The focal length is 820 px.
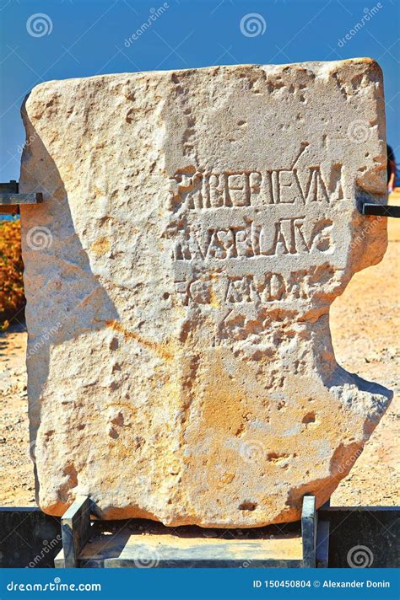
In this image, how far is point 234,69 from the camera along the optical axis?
370 cm

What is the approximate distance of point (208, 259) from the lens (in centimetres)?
376

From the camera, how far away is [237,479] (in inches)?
149

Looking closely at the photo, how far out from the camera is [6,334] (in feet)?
32.3

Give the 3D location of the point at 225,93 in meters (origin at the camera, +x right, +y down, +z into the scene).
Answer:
(0.12, -0.93, 3.70)

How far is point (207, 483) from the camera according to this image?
12.5ft

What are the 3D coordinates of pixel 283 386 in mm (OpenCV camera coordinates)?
(376, 391, 3730)

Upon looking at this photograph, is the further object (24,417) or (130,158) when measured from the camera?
(24,417)

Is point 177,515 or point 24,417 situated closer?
point 177,515

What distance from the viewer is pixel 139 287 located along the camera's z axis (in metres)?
3.82

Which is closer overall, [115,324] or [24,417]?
[115,324]

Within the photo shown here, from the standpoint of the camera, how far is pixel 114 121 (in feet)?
12.5

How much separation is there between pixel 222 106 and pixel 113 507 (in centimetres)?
193

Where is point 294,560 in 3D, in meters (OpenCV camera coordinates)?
(0.41, 1.12, 3.55)

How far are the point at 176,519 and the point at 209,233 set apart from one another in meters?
1.34

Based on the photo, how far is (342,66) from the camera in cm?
362

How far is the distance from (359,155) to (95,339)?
4.83ft

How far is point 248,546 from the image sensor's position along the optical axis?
375cm

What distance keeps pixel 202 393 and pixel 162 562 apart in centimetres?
76

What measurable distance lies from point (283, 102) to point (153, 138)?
61 centimetres

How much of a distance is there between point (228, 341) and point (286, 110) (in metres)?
1.07
